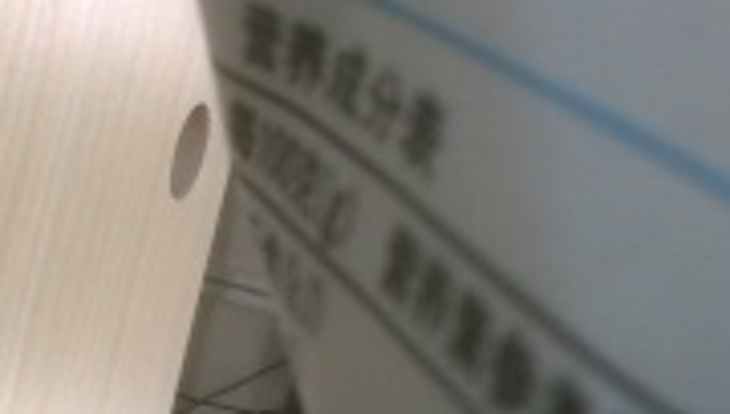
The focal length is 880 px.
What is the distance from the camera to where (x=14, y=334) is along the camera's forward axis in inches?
12.39

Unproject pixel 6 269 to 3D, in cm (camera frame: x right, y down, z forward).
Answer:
(-11.1, 2.0, 29.6)

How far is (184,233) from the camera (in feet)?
1.613

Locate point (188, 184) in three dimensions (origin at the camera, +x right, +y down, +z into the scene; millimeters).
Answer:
(-89, -12, 474)

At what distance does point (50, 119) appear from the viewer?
0.984 ft

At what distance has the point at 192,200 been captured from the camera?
48.7 centimetres

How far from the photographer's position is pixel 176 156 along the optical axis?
0.440 meters

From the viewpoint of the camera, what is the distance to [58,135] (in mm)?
310

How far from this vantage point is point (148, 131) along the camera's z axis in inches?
15.49

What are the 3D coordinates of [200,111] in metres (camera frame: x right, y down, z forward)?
(-0.080, -0.048, 0.459)

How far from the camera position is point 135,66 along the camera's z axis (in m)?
0.360

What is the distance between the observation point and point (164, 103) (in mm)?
403
